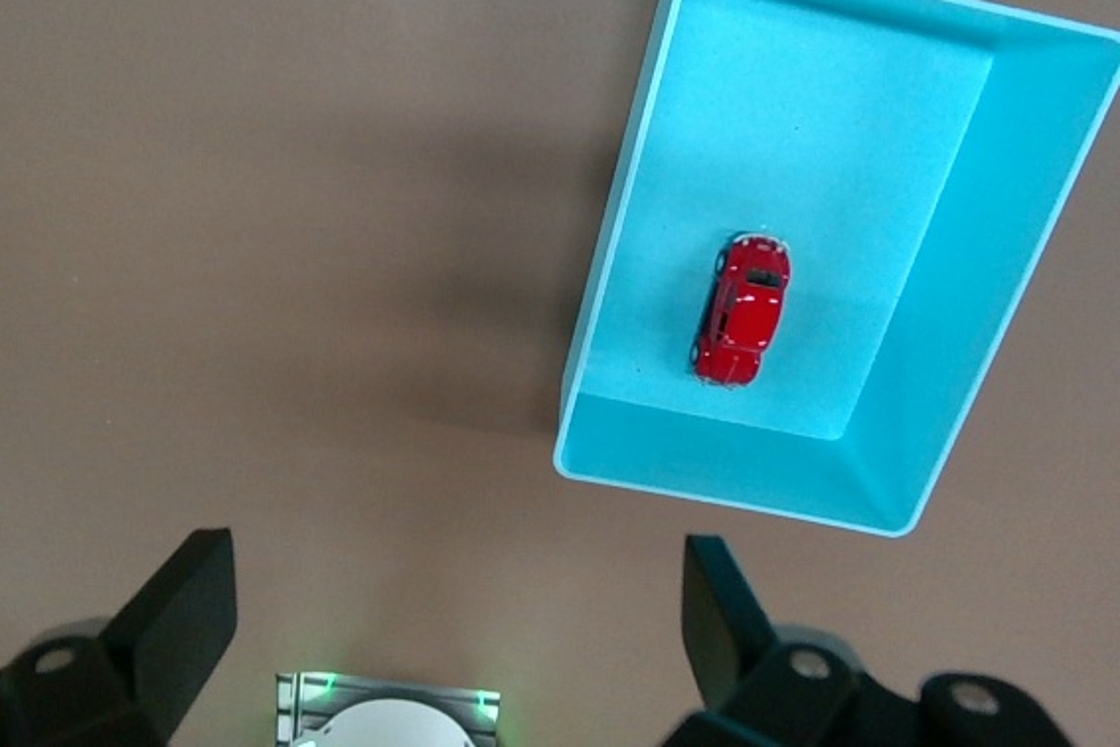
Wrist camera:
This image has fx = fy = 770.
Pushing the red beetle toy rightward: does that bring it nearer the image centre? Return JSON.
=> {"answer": "no"}
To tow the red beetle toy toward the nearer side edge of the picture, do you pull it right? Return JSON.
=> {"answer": "yes"}
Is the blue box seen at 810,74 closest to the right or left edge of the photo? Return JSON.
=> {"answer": "right"}
